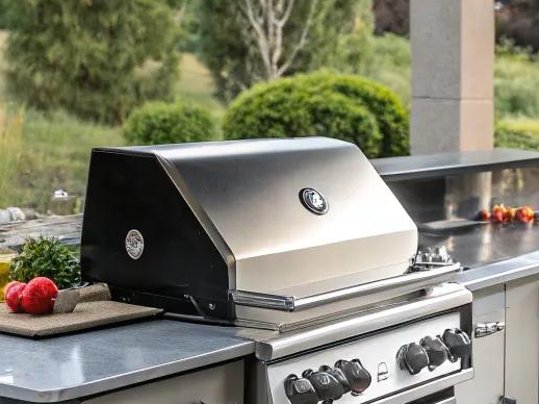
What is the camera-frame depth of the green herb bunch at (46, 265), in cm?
231.8
